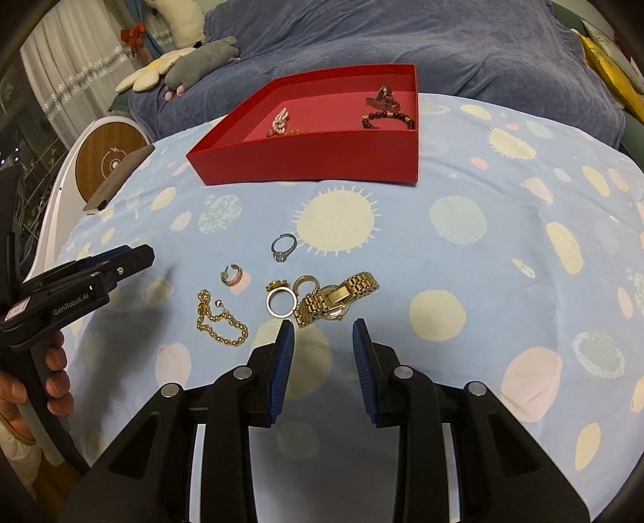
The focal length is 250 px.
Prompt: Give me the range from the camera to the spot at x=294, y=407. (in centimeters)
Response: 12.0 cm

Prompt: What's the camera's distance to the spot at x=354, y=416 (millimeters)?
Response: 111 mm

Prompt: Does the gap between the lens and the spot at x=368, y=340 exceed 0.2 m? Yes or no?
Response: no

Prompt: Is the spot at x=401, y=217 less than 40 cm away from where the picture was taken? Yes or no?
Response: yes

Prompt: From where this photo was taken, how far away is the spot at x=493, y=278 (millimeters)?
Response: 133 mm

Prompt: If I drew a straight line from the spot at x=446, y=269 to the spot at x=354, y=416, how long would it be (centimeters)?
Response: 10.5 cm

